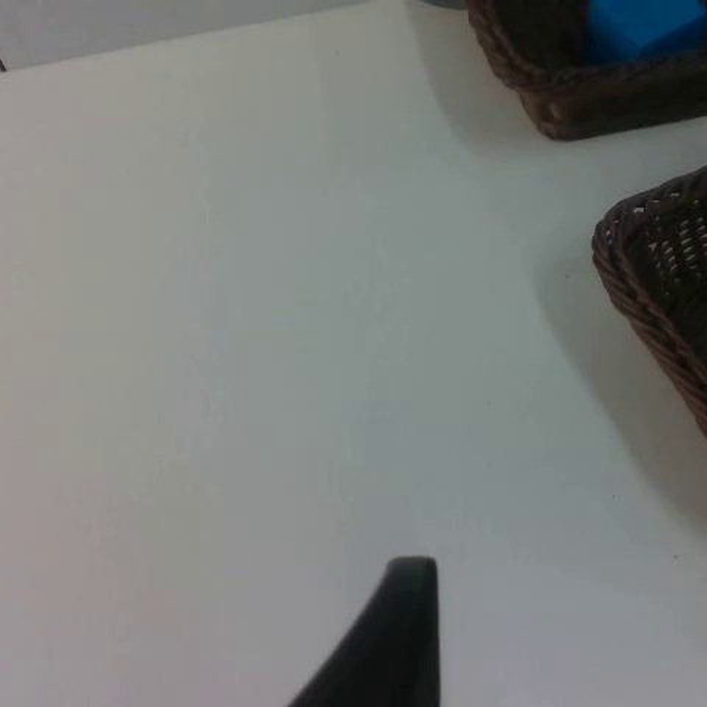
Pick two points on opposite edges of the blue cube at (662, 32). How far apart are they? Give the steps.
Real span ~ 6.9 cm
Opposite edges: (586, 32), (706, 32)
Apparent span = 706 - 586 = 120 px
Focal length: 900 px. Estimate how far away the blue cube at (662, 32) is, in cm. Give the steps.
Depth = focal length * real span / apparent span = 900 * 6.9 / 120 = 51.8 cm
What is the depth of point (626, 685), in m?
0.394
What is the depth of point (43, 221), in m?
0.536
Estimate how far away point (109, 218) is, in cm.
53.7
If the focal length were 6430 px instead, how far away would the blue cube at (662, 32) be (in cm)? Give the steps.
Depth = focal length * real span / apparent span = 6430 * 6.9 / 120 = 369.7 cm
